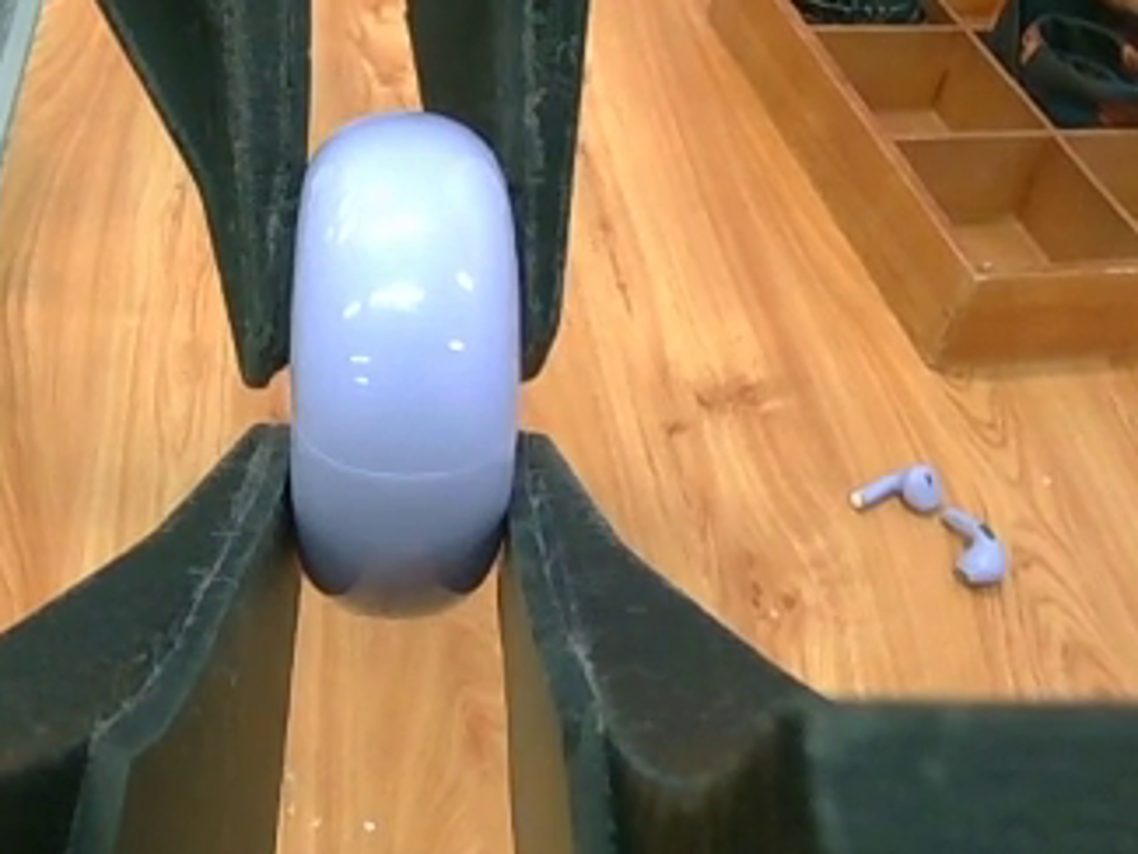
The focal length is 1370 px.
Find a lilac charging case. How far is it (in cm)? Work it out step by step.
Pixel: (407, 260)
Opposite edges: (404, 113), (404, 610)
Size in the image = 610 − 113 = 497 px
Real size ≈ 4.5 cm
Depth = focal length × real size / size in the image = 1370 × 4.5 / 497 = 12.4 cm
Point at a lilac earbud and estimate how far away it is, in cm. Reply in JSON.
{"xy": [912, 484], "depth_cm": 47.9}
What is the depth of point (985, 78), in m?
0.631
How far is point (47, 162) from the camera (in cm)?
55.9
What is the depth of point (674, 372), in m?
0.516
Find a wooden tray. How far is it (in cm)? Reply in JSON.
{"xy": [1020, 239], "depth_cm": 60.5}
